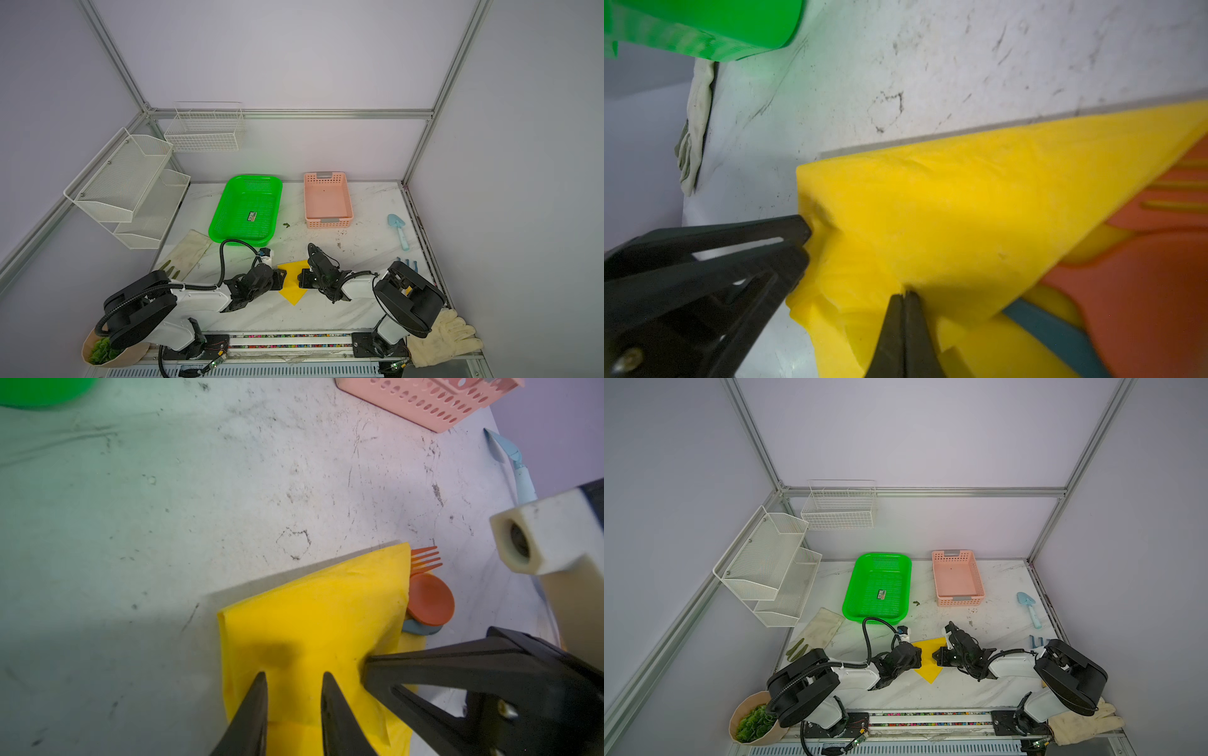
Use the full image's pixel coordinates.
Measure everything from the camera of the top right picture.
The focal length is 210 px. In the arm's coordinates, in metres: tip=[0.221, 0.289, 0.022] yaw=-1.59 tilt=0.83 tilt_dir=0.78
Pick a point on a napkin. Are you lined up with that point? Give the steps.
Napkin: pixel (947, 212)
Going straight down, the gripper lands at: (908, 299)
Offset right in the picture ≈ 0.023 m
Offset up in the picture ≈ 0.038 m
Picture right, in the arm's axes = (cos(yaw), sin(yaw)) = (cos(-1.59), sin(-1.59)) = (-0.019, -1.000)
Picture up, in the arm's axes = (-sin(yaw), cos(yaw)) = (1.000, -0.019)
Move = offset right × picture right + offset up × picture up = 0.023 × (-0.019, -1.000) + 0.038 × (1.000, -0.019) = (0.038, -0.024) m
New position = tip + move = (0.221, 0.289) + (0.038, -0.024) = (0.259, 0.265) m
Length of the move = √(0.038² + (-0.024)²) = 0.045 m
Lined up (within 0.02 m)? 0.045 ≥ 0.02, so no
